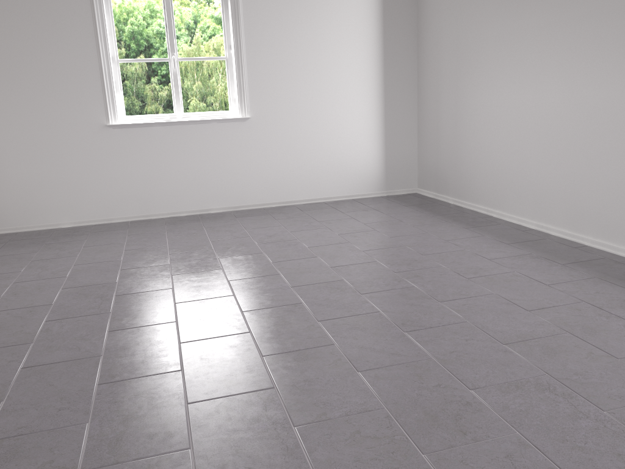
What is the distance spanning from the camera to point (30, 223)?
15.3 feet

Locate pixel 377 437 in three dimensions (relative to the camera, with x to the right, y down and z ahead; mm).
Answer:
(189, 589, 1572)

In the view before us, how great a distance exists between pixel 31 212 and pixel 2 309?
213cm

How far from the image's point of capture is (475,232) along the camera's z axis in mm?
3860

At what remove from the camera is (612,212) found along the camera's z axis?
10.6 feet

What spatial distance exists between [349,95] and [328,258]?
2.36 metres

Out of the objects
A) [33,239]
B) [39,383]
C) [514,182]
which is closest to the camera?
[39,383]

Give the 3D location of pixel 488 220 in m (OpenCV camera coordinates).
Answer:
(1.37, -0.11, 4.22)

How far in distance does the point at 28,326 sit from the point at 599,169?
128 inches

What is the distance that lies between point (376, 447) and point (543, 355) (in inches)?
33.5

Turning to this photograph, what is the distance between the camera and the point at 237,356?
2.13 meters

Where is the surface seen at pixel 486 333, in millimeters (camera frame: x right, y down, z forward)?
(716, 406, 2232)

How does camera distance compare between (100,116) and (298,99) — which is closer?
(100,116)

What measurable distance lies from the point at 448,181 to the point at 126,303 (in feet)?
10.7

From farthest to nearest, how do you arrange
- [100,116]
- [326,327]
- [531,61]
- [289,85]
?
[289,85] > [100,116] > [531,61] > [326,327]

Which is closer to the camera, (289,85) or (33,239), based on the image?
(33,239)

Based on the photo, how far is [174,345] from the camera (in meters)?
2.26

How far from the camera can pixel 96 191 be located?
4759mm

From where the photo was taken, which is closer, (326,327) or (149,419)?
(149,419)

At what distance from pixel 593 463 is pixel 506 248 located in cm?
214

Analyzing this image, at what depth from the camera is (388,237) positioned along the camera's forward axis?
384 centimetres

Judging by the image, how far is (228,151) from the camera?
500 centimetres

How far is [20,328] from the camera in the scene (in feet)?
8.27
